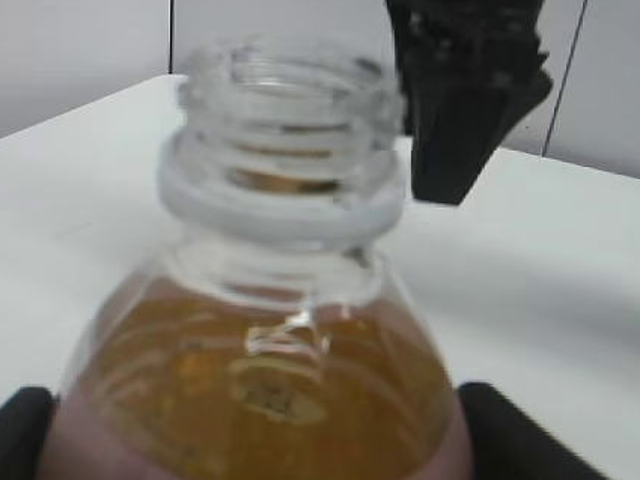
How close are the fingertips to the bottle, distance-wise?
a: 1.2 in
b: 2.2 in
c: 0.6 in
a
